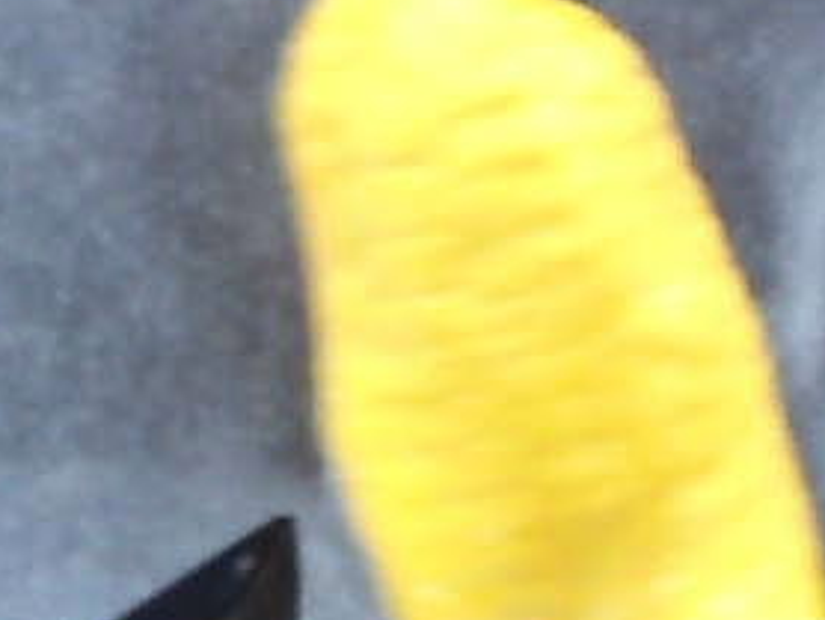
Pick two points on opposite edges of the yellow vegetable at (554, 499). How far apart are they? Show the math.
Real size ≈ 4.0 cm
Endpoints: (369, 557), (789, 428)
Size in pixels = √((789 - 369)² + (557 - 428)²) = 439 px
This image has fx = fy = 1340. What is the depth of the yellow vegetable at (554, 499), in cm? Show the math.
Distance = focal length × real size / size in pixels = 1340 × 4.0 / 439 = 12.2 cm
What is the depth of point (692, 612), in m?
0.115
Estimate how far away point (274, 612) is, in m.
0.121
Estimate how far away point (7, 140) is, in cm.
14.0
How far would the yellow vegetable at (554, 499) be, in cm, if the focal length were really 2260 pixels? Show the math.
Distance = focal length × real size / size in pixels = 2260 × 4.0 / 439 = 20.6 cm
